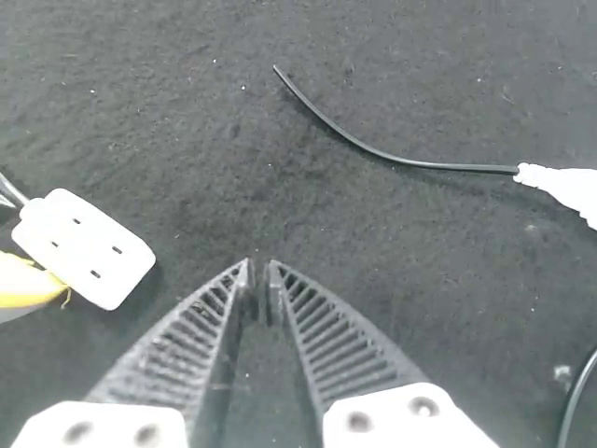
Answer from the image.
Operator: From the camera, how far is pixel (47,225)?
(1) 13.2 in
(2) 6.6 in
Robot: (2)
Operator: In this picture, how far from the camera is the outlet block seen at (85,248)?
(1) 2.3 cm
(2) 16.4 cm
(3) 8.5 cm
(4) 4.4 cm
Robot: (2)
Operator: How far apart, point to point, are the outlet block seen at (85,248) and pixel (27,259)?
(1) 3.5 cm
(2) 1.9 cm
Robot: (1)
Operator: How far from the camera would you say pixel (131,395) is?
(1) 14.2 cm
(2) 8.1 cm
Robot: (2)
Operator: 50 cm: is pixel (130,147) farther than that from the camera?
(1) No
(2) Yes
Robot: (1)
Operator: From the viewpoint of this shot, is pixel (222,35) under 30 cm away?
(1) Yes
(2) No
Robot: (1)
